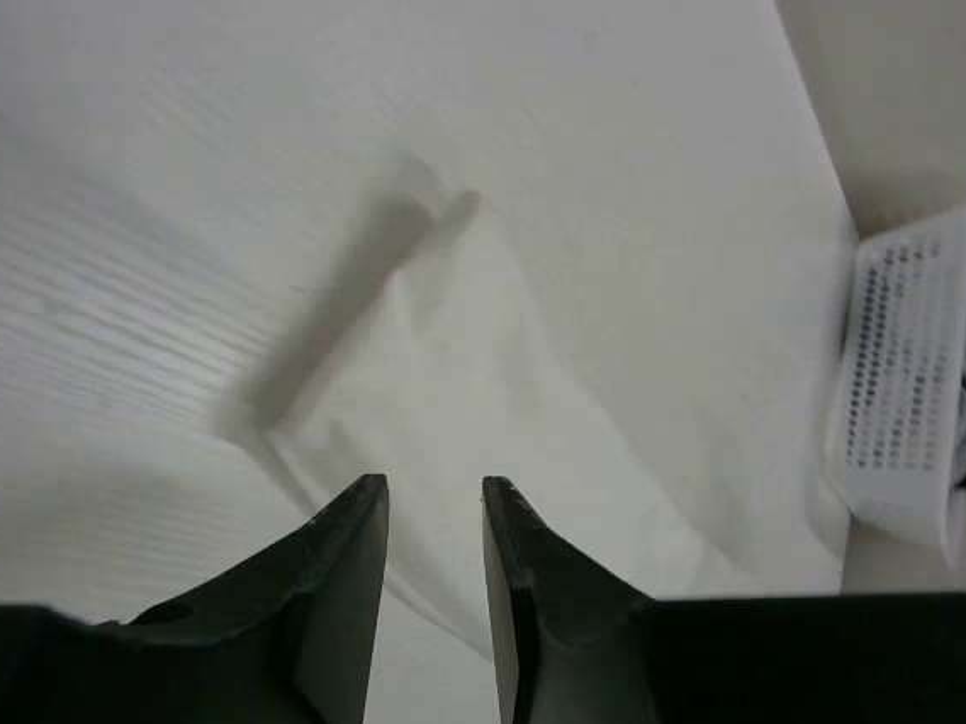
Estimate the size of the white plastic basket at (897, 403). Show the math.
Actual span: about 32.7 cm
Edge pixels: (890, 533), (914, 223)
Span in pixels = sqrt((914 - 890)^2 + (533 - 223)^2) = 311 px
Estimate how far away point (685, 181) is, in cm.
39.1
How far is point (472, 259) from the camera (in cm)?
25.8
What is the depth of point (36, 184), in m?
0.148
